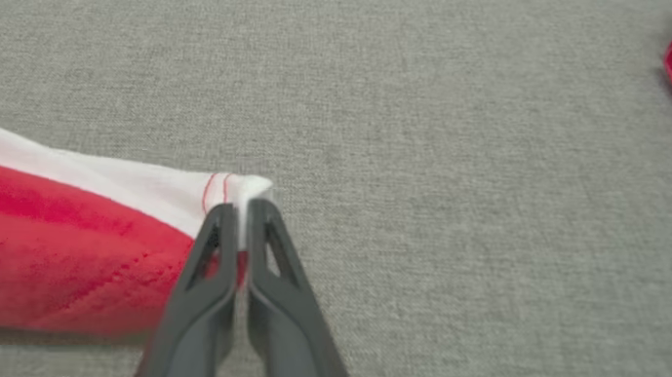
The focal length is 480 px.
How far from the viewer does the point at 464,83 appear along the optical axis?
20.0cm

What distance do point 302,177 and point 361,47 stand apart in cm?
7.8

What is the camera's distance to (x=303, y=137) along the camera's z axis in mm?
170

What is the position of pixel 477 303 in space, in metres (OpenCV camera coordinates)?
(0.037, 0.030, 0.143)

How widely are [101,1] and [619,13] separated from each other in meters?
0.252

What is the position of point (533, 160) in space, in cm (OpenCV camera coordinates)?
(6.5, -1.0, 17.8)

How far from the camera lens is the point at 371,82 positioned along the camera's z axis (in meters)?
0.193

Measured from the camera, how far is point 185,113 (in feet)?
0.559

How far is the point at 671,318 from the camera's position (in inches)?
5.92

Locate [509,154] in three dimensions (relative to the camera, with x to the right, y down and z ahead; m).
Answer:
(0.058, -0.012, 0.179)

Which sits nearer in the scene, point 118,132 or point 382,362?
point 382,362

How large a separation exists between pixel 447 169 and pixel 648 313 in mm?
64

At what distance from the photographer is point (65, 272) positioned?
102 mm

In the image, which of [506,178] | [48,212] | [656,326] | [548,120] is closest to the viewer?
[48,212]

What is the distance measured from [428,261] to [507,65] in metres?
0.105

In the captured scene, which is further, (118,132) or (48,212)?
(118,132)

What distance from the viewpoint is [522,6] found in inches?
9.67

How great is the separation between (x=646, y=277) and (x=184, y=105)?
0.500 ft

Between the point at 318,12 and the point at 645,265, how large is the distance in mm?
155

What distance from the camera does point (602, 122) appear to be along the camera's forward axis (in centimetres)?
19.5

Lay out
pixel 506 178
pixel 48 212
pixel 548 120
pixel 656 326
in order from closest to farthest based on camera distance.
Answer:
pixel 48 212
pixel 656 326
pixel 506 178
pixel 548 120

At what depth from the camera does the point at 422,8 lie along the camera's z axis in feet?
0.774

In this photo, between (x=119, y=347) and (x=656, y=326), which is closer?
(x=119, y=347)
